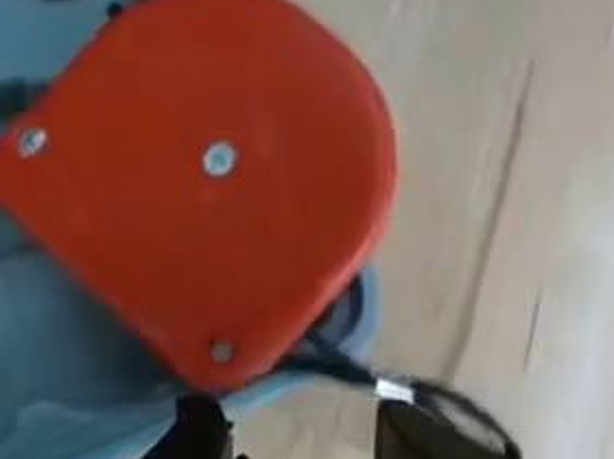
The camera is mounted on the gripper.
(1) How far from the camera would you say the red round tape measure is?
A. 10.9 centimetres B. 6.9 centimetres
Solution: A
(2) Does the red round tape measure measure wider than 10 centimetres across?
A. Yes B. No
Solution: B
